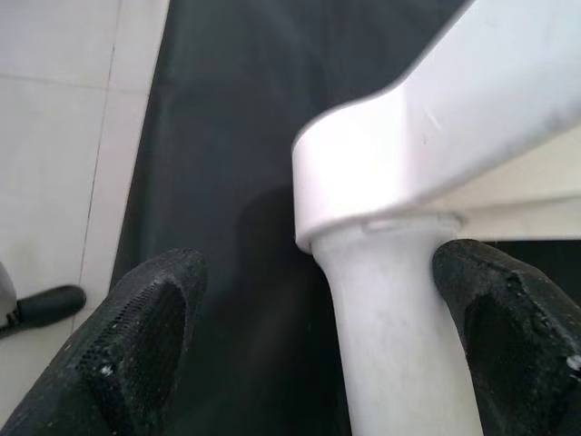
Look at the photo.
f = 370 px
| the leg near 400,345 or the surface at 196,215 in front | leg near 400,345 |
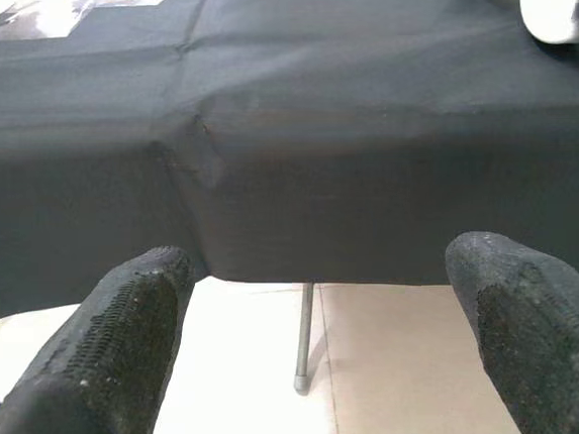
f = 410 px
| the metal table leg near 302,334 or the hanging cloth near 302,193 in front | hanging cloth |
